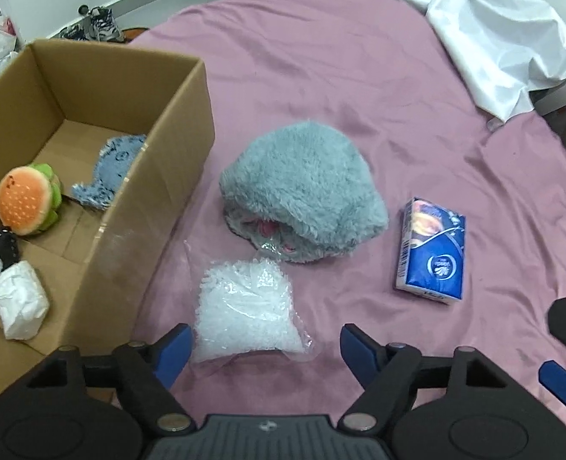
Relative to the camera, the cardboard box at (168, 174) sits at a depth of 15.7 centimetres.
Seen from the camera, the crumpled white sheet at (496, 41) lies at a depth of 42.6 centimetres.
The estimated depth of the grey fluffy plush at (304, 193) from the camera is 16.5 centimetres.
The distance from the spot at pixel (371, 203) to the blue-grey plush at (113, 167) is 16.8 centimetres.
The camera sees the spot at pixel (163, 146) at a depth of 14.0 centimetres.
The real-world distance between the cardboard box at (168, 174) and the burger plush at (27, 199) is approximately 11.2 centimetres.
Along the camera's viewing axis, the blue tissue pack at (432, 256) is 20.7 centimetres out.
